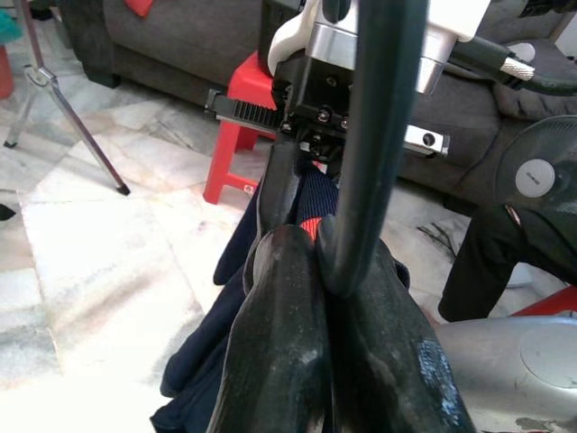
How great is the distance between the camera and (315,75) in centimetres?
13.9

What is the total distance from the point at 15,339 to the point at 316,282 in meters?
0.937

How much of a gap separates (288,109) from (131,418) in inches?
31.15

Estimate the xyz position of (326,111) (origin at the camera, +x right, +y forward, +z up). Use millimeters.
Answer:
(15, 151, 44)

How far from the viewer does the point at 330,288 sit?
6.7cm

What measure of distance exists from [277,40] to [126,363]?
32.21 inches

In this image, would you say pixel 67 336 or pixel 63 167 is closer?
pixel 67 336

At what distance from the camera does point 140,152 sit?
1.229 m

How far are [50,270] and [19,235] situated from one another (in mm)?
140

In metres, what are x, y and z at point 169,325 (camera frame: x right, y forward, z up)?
(-0.290, 0.866, -0.260)

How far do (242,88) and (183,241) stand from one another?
0.450 meters

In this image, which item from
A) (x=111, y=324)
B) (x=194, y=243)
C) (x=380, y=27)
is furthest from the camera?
(x=194, y=243)

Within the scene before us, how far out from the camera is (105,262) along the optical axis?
3.038 feet

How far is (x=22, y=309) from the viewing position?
31.47 inches

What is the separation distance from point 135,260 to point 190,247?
14.7 cm

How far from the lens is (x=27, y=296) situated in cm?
82.1

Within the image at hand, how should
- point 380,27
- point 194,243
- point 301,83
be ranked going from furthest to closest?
1. point 194,243
2. point 301,83
3. point 380,27

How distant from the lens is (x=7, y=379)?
709mm

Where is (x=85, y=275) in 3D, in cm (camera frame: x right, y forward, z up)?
(-50.6, 88.8, -14.5)

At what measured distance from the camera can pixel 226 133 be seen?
3.394 feet

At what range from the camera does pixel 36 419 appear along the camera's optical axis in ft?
2.238

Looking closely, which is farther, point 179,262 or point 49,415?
point 179,262

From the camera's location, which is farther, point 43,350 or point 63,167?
point 63,167
